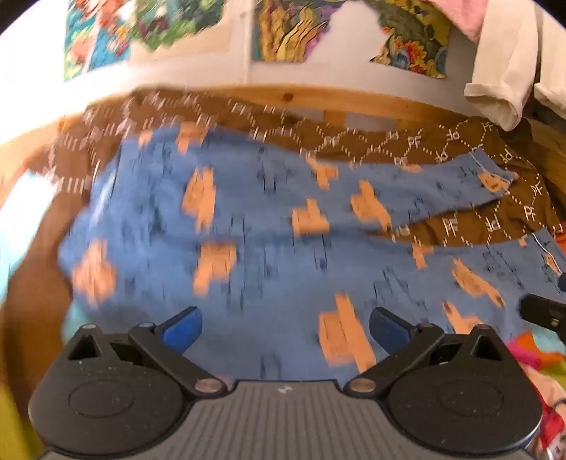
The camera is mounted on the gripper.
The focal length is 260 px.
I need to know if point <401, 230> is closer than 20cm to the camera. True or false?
false
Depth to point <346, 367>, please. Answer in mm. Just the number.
196
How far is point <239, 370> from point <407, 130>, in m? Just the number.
0.601
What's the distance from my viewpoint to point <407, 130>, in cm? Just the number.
53.2
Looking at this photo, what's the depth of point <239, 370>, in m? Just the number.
0.184
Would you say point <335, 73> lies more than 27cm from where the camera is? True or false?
true
